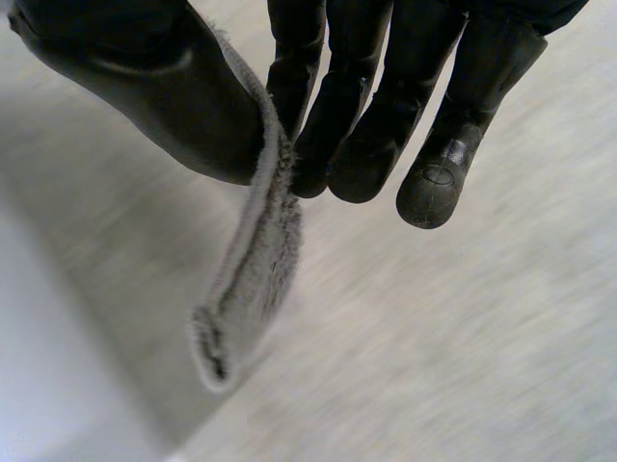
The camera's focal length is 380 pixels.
Q1. So which is further, the point at column 16, row 221 or the point at column 457, row 403?
(A) the point at column 457, row 403
(B) the point at column 16, row 221
A1. B

Q2. Estimate depth: the point at column 95, row 378.
(A) 29cm
(B) 54cm
(C) 102cm
(D) 190cm
A2. B

Q3. Tell me the distance between the camera and the point at column 147, row 419.
(A) 57cm
(B) 86cm
A3. A

